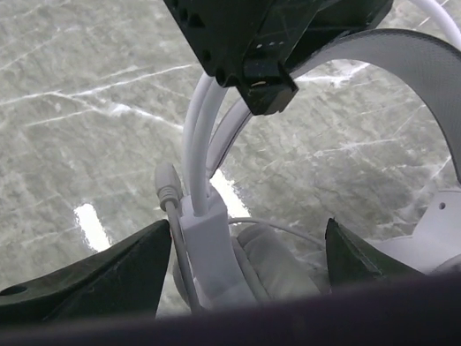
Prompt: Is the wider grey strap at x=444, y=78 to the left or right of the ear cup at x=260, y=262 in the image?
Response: Right.

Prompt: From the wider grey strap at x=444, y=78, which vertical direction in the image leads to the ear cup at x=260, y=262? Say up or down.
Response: Down.

